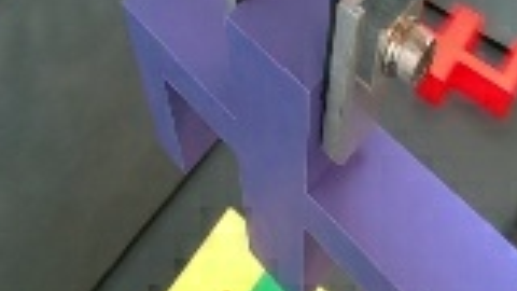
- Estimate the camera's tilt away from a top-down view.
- 41 deg
